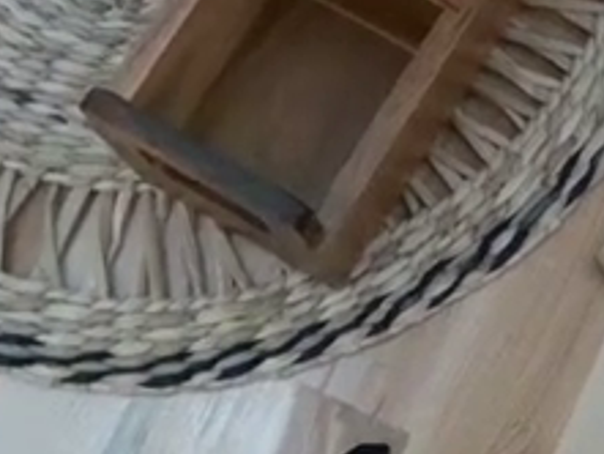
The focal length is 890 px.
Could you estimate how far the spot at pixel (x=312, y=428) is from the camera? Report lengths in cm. Depth: 28.3 cm.
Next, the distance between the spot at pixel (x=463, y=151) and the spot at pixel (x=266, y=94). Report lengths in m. 0.068 m
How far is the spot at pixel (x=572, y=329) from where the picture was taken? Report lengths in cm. Estimated at 27.9 cm.
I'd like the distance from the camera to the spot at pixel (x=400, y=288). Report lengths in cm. Close to 28.7 cm.
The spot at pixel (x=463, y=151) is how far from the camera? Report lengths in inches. 11.8 in or so.
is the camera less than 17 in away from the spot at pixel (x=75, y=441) Yep.
